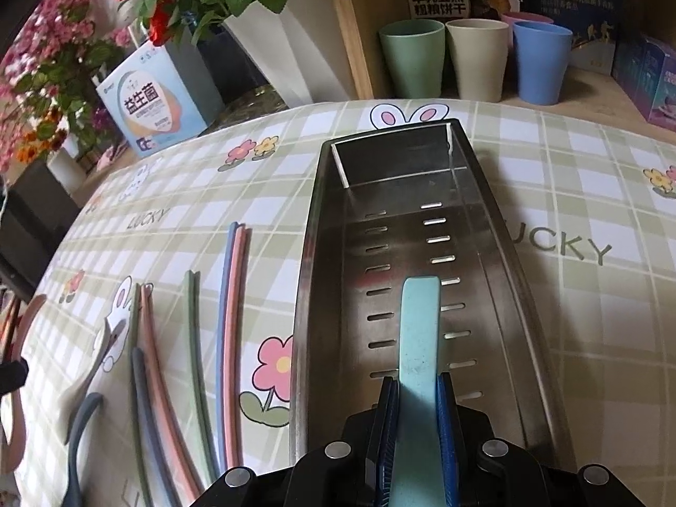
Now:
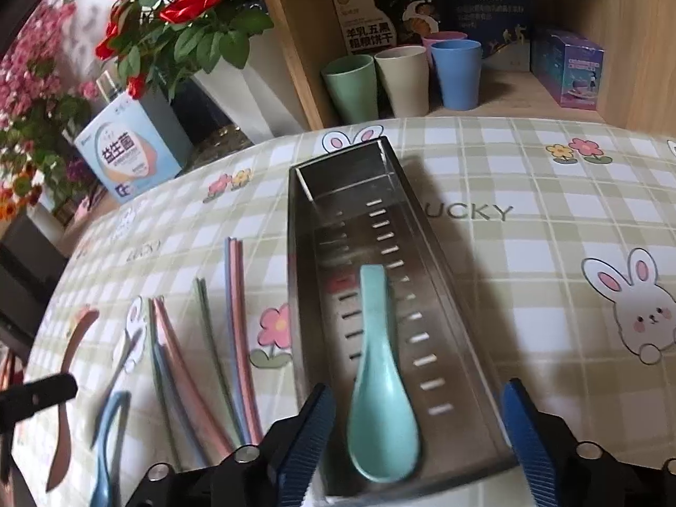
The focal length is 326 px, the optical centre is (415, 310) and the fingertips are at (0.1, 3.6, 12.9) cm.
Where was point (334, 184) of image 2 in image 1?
[380, 172]
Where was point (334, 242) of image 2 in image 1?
[370, 253]
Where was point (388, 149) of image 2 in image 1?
[461, 135]
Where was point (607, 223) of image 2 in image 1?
out of view
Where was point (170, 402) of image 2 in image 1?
[144, 426]
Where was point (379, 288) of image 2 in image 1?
[428, 332]
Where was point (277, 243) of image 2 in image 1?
[293, 241]
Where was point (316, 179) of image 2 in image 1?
[357, 162]
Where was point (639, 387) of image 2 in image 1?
out of view
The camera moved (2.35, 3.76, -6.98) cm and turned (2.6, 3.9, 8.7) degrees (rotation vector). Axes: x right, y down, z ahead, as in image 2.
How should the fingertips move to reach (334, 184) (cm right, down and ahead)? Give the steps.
In image 1: (380, 172)
Lens distortion: too large to triangulate
Depth by eye ≈ 30.0 cm
Right of the camera ≈ -8.0 cm
Down from the camera ≈ -12.5 cm
From the fingertips = (right, down, depth) - fingertips = (-8.0, -12.5, 30.0) - (0.1, 3.6, 12.9) = (-8.1, -16.1, 17.1) cm
If I closed now, would that point be between the fingertips? no
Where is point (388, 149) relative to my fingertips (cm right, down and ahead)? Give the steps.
In image 1: (461, 135)
Lens distortion: too large to triangulate
Depth by eye ≈ 26.0 cm
Right of the camera ≈ -2.3 cm
Down from the camera ≈ -14.2 cm
From the fingertips = (right, down, depth) - fingertips = (-2.3, -14.2, 26.0) - (0.1, 3.6, 12.9) = (-2.4, -17.8, 13.1) cm
If I closed now, would that point be between the fingertips? no
